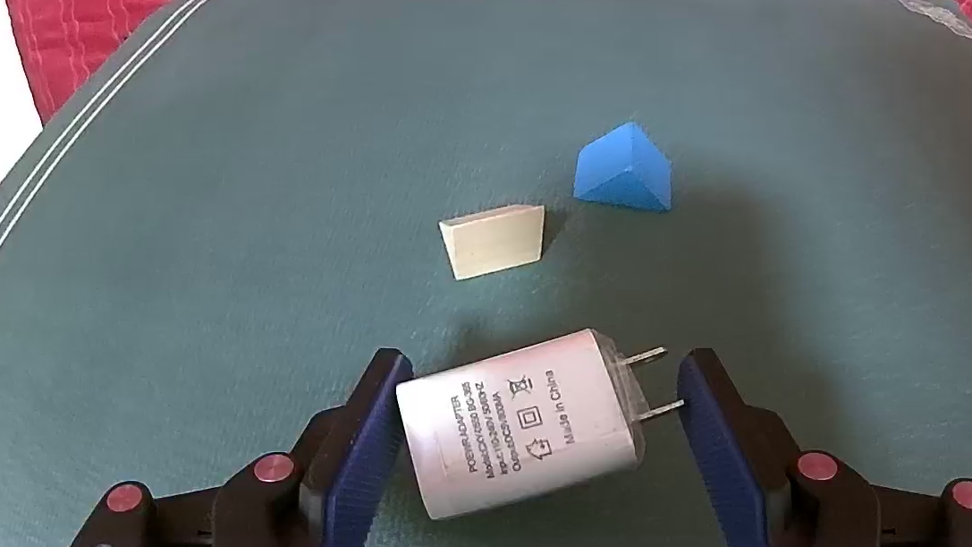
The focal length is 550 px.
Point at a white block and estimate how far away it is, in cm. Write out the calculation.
Location: (503, 236)
Endpoints: (447, 251), (543, 229)
Span in the image = √((543 − 447)² + (251 − 229)²) = 98 px
True span ≈ 3.2 cm
Depth = focal length × true span ÷ span in the image = 550 × 3.2 ÷ 98 = 18.0 cm
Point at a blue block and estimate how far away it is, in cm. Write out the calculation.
Location: (623, 168)
Endpoints: (579, 156), (670, 171)
Span in the image = √((670 − 579)² + (171 − 156)²) = 92 px
True span ≈ 3.7 cm
Depth = focal length × true span ÷ span in the image = 550 × 3.7 ÷ 92 = 22.1 cm
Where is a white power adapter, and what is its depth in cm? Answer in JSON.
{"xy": [553, 414], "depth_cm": 10.1}
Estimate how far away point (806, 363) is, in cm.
16.5
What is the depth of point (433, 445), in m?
0.10
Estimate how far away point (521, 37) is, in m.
0.30
